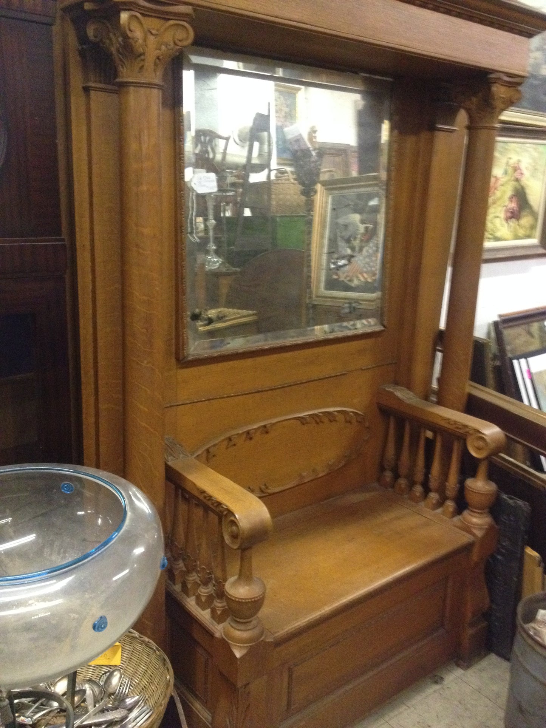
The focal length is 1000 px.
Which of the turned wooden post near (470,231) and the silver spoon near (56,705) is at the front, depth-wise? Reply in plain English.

Between the turned wooden post near (470,231) and the silver spoon near (56,705), the one closer to the camera is the silver spoon.

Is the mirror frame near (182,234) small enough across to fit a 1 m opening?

Yes

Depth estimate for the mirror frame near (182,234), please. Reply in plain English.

In this image, the depth of the mirror frame near (182,234) is roughly 2.85 m.

